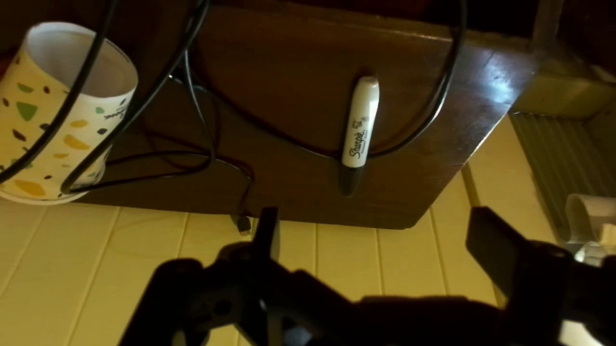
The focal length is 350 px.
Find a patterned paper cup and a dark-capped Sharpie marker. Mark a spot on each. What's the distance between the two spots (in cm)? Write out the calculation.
Patterned paper cup: at (87, 132), depth ≈ 22.5 cm
Dark-capped Sharpie marker: at (358, 125), depth ≈ 28.4 cm
Offset in the image plane ≈ 18.2 cm
Depth offset = 28.4 − 22.5 = 5.9 cm
Total distance = √(offset in the image plane² + depth offset²) = √(18.2² + 5.9²) = 19.1 cm
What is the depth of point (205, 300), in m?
0.100
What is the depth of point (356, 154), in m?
0.308
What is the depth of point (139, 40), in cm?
24.0
